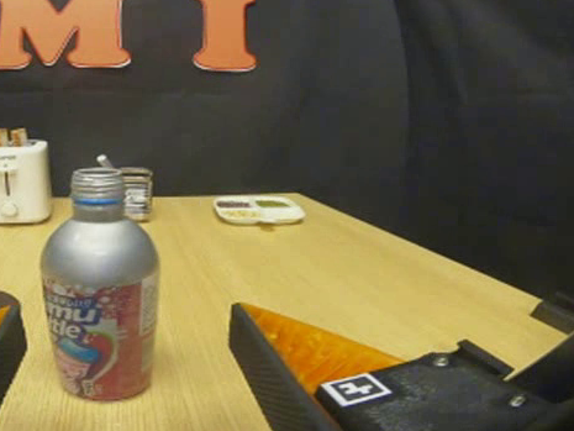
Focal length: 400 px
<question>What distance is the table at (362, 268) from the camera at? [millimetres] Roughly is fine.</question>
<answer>564</answer>
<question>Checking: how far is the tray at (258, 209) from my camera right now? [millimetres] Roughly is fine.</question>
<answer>806</answer>
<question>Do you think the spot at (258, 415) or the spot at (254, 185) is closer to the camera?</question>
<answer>spot at (258, 415)</answer>
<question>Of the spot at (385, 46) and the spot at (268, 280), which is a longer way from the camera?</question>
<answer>spot at (385, 46)</answer>
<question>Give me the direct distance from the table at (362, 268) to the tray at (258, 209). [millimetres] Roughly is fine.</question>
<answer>313</answer>
